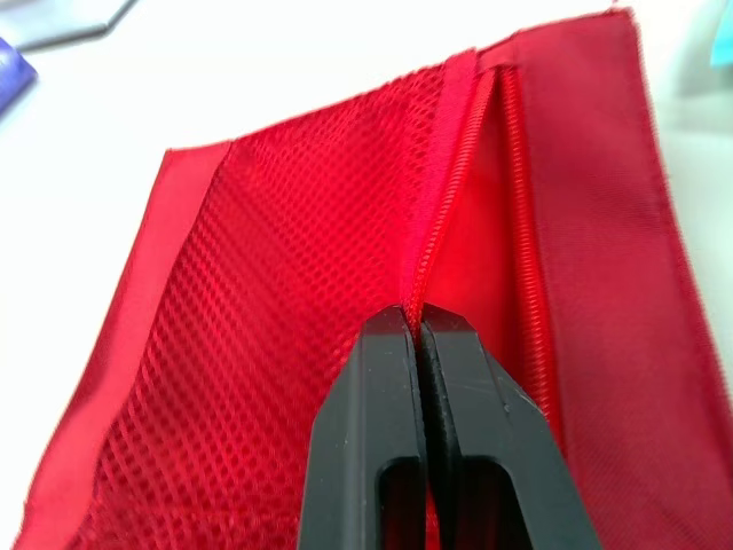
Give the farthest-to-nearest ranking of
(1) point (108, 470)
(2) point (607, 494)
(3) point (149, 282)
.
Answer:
(3) point (149, 282) > (1) point (108, 470) > (2) point (607, 494)

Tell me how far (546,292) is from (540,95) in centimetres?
5.6

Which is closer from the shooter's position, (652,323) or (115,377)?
(652,323)

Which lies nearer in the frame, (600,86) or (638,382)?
(638,382)

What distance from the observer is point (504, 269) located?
0.110m

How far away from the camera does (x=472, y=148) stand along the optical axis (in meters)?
0.114

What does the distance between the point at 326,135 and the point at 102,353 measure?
0.103 metres

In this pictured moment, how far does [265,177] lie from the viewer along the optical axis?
15.7cm

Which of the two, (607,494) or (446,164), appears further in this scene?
(446,164)

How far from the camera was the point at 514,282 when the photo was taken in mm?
108

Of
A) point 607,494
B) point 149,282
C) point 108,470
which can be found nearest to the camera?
point 607,494

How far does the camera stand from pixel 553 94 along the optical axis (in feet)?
0.395

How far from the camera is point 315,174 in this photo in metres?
0.149

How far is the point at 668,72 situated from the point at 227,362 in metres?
0.159

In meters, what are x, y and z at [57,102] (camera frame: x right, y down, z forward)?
(-0.211, -0.119, 0.302)

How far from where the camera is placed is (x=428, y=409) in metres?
0.071

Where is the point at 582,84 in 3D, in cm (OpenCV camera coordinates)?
(5.8, -5.2, 12.1)

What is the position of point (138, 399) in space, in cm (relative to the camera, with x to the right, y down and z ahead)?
(-6.1, 3.2, 11.8)

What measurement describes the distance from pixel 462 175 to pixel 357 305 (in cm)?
4.2

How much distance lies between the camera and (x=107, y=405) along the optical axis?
12.3cm

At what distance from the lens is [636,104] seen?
0.387ft

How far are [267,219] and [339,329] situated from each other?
5.1 centimetres
